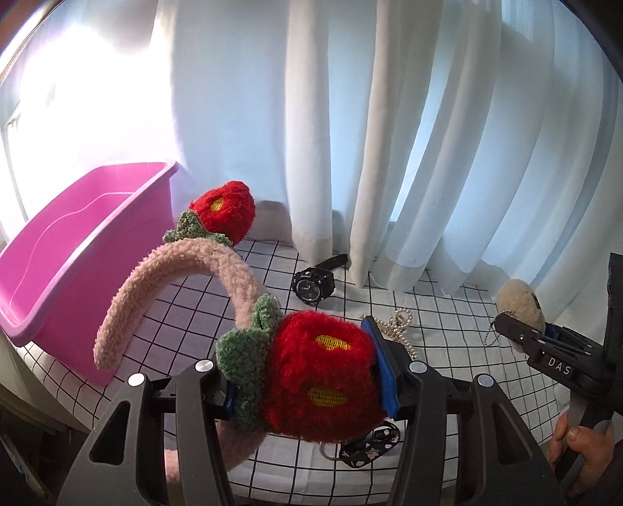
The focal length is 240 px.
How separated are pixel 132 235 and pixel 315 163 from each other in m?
0.264

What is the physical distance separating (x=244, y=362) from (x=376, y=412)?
0.054 meters

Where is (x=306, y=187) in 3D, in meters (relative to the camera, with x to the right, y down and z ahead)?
(-0.009, -0.106, 0.336)

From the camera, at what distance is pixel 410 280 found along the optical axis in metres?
0.407

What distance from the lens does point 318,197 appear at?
1.120 ft

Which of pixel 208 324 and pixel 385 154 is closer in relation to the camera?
pixel 385 154

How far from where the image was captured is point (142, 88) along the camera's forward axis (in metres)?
0.277

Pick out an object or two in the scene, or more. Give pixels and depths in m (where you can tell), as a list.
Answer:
- pearl necklace (397, 327)
- pink bin (78, 241)
- black watch (313, 281): 0.352 m
- pink fuzzy headband (172, 272): 0.103 m
- black patterned clip (370, 444): 0.210 m

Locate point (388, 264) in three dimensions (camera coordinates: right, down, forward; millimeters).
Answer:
(130, 6, 393)

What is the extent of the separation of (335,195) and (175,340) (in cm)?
35.6

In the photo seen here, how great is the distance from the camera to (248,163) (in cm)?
39.1

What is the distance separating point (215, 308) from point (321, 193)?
0.781 ft

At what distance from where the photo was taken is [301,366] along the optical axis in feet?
0.254

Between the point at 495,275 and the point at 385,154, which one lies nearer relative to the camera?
the point at 385,154

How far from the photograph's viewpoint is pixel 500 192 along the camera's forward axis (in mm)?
289

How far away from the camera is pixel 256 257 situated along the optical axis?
44.3 cm

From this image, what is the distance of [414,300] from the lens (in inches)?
16.33

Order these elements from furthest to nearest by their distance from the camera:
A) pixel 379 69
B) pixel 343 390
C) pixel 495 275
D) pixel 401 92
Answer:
1. pixel 495 275
2. pixel 401 92
3. pixel 379 69
4. pixel 343 390
